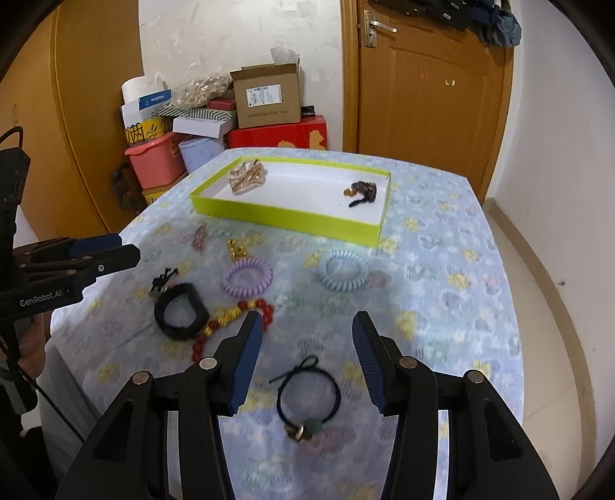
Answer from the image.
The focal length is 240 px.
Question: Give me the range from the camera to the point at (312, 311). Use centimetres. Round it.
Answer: 21 centimetres

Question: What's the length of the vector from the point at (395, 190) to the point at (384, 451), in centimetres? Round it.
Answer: 36 centimetres

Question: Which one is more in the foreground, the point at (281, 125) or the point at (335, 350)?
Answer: the point at (335, 350)

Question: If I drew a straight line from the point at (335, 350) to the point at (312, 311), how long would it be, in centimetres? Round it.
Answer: 4 centimetres

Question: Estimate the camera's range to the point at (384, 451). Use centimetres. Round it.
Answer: 12 centimetres

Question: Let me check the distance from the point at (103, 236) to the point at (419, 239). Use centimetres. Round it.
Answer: 35 centimetres

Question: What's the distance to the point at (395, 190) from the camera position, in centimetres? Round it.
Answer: 36 centimetres

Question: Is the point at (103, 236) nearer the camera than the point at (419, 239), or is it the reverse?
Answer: the point at (103, 236)

